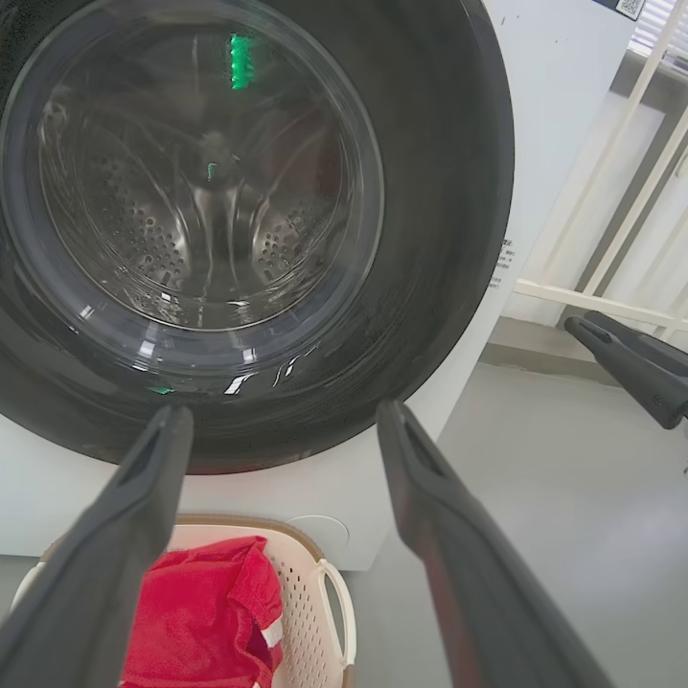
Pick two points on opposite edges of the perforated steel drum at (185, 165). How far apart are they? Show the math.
True span ≈ 28.2 cm
Edges: (3, 168), (379, 162)
Span in the image = √((379 - 3)² + (168 - 162)²) = 376 px
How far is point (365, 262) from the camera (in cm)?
40.0
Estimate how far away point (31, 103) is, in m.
0.326
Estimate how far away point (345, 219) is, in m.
0.392
